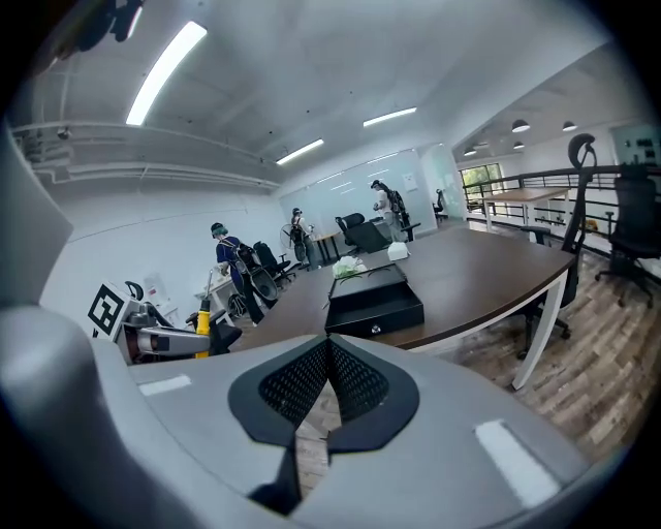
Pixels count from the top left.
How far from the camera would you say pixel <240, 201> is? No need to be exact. About 3.4 meters.
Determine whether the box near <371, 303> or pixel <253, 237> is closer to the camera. I'd say the box near <371, 303>.
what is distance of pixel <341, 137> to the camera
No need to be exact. Roughly 3.7 meters.
